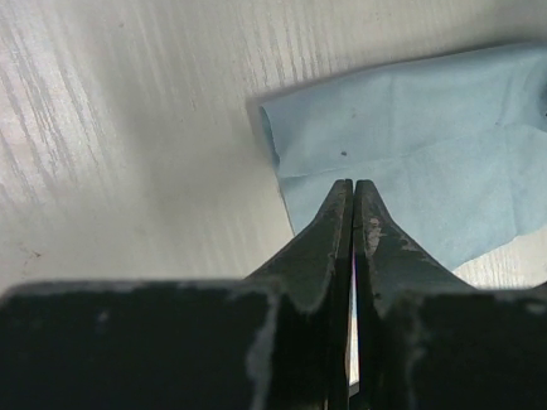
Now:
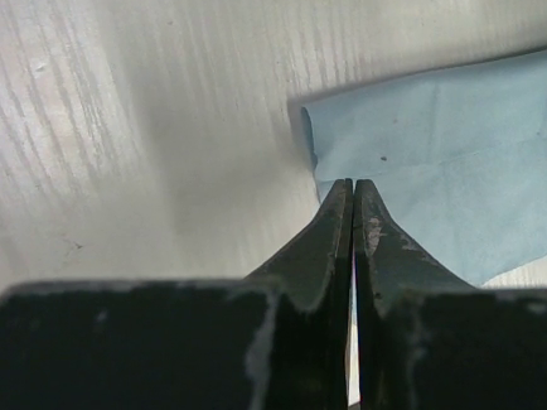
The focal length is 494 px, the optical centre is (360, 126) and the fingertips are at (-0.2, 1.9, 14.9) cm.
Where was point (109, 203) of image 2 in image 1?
[67, 209]
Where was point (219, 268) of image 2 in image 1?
[187, 269]
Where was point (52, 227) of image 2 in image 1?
[8, 237]
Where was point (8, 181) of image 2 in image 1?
out of view
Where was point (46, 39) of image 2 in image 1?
out of view
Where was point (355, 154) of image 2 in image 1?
[315, 150]
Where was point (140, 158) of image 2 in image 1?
[97, 163]
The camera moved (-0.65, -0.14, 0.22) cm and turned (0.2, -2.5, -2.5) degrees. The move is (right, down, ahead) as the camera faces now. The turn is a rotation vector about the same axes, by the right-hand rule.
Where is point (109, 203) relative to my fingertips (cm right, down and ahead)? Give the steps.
Same point in image 1: (67, 209)
Lens distortion: small
With the camera's turn undone = (67, 209) rotated by (-0.2, 2.5, 2.5) degrees = (92, 197)
Shift in x = 92 − 109 = -17 px
Pixels from centre = 92 − 360 = -268 px
Depth = (focal length × move right − pixels from centre × move ahead) ÷ shift = (494 × (-0.65) − (-268) × 0.22) ÷ (-17) = (-321.1 − (-58.96)) ÷ (-17) = -262.14 ÷ (-17) = 15.4 cm
Right of the camera = (x − centre x) × depth ÷ focal length = (109 − 360) × 15.4 ÷ 494 = -7.8 cm
Down from the camera = (y − centre y) × depth ÷ focal length = (203 − 126) × 15.4 ÷ 494 = 2.4 cm
From the fingertips = (right, down, depth) − fingertips = (-7.8, 2.4, 15.4) − (-0.2, 1.9, 14.9) = (-7.6, 0.5, 0.5) cm
If I closed now, would that point be between the fingertips? no
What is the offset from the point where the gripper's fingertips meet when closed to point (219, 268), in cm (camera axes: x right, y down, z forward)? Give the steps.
Same point in image 1: (187, 269)
Lens distortion: small, but the parallax is too slight for a reliable depth
Depth by eye ≈ 16.3 cm
Right of the camera = (x − centre x) × depth ÷ focal length = (219 − 360) × 16.3 ÷ 494 = -4.7 cm
Down from the camera = (y − centre y) × depth ÷ focal length = (268 − 126) × 16.3 ÷ 494 = 4.7 cm
From the fingertips = (right, down, depth) − fingertips = (-4.7, 4.7, 16.3) − (-0.2, 1.9, 14.9) = (-4.5, 2.8, 1.4) cm
If I closed now, would that point be between the fingertips? no
